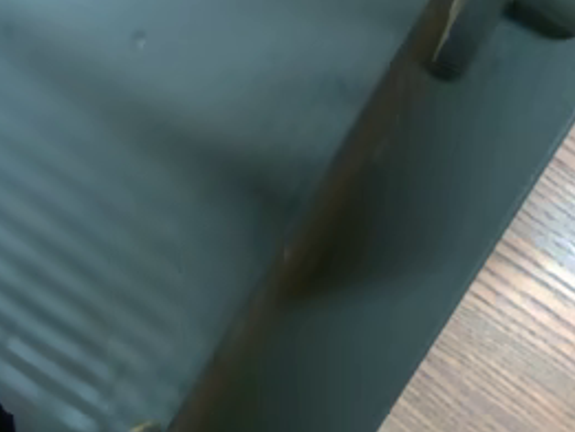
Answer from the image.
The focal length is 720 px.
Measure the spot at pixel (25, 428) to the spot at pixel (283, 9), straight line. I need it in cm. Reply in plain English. Estimated: 22.9 cm.
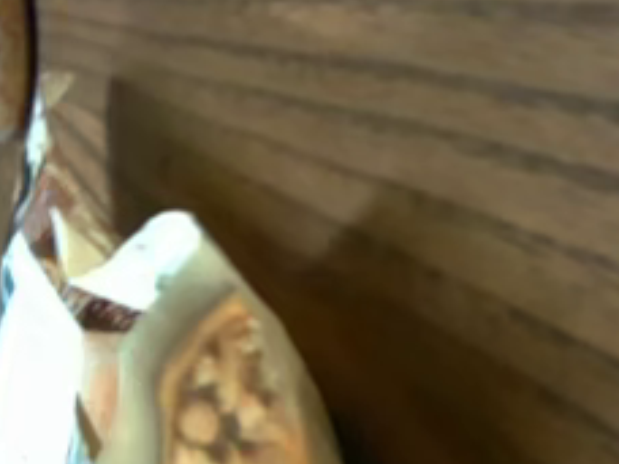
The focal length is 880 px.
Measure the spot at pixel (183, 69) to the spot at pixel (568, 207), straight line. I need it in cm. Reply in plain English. Estimated: 8.4 cm.
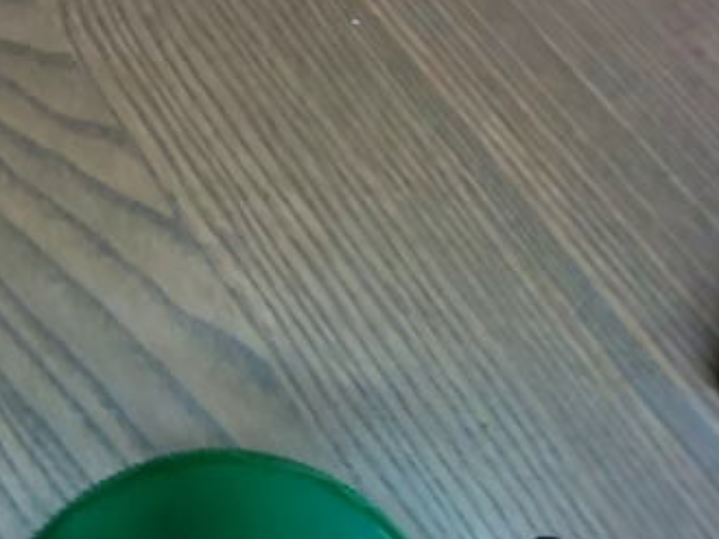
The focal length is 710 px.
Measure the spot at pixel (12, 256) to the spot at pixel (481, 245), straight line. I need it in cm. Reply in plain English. Estimated: 13.2 cm.
